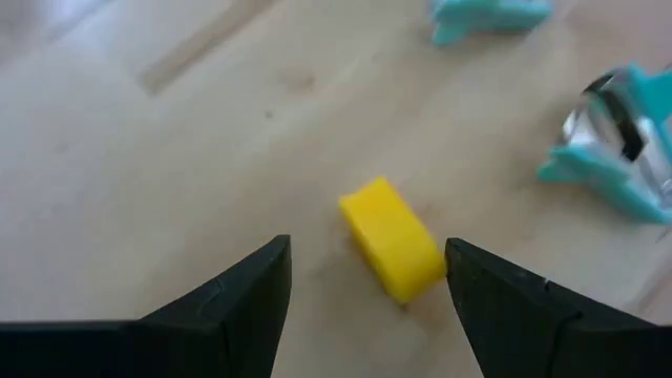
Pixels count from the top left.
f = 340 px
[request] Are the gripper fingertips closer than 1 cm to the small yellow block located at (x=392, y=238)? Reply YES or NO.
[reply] NO
